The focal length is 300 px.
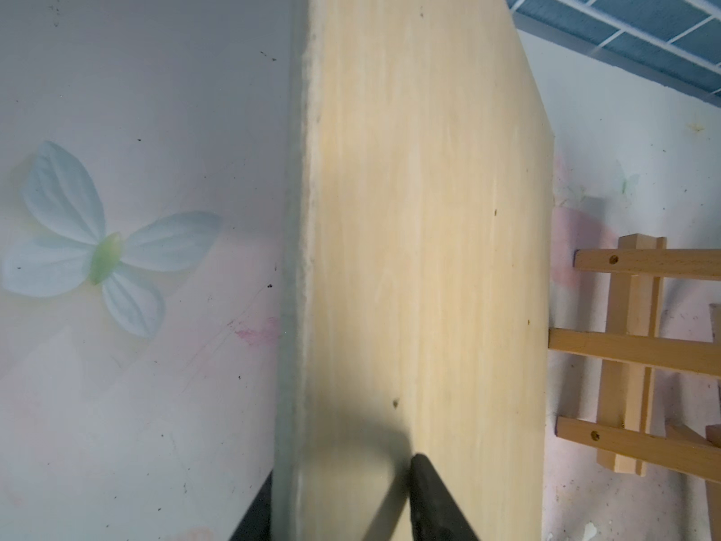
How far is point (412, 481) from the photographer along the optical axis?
0.082m

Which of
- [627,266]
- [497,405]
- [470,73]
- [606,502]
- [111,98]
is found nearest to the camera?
[470,73]

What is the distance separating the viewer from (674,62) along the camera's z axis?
0.389m

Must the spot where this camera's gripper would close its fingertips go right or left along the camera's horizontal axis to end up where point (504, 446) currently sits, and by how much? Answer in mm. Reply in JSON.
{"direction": "right", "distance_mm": 85}

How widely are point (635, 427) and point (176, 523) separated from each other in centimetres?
35.9

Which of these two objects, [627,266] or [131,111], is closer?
[131,111]

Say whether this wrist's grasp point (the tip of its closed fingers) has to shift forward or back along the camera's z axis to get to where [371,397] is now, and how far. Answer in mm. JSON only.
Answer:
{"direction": "back", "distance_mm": 19}

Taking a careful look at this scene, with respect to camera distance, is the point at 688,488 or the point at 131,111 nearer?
the point at 131,111

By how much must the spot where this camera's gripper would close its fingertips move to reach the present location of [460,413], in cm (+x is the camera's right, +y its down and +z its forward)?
(4.4, -0.2, 2.9)

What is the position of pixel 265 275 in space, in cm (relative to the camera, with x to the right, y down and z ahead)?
(-6.7, 0.4, 21.0)

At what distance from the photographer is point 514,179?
19.3cm

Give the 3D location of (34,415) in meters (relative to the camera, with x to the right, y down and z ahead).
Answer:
(-0.190, 0.079, 0.164)

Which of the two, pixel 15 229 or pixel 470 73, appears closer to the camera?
pixel 470 73

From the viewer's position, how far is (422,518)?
0.230 feet

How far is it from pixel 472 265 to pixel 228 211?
6.26 inches

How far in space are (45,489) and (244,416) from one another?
0.376ft

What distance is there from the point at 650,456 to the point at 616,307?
0.354ft

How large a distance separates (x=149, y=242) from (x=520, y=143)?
0.243 m

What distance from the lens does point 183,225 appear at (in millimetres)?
195

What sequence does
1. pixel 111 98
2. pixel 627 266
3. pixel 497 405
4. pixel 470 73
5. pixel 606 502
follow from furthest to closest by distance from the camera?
pixel 606 502 > pixel 627 266 > pixel 111 98 > pixel 497 405 > pixel 470 73

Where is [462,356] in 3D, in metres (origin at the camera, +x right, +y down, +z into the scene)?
(0.042, 0.034, 0.125)

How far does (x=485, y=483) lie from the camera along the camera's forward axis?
145 millimetres

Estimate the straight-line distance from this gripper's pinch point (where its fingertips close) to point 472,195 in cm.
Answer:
11.0

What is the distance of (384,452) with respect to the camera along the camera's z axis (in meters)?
0.076

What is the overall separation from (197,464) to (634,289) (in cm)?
36.3

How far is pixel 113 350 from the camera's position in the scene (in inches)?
7.01

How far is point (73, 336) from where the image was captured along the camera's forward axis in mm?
172
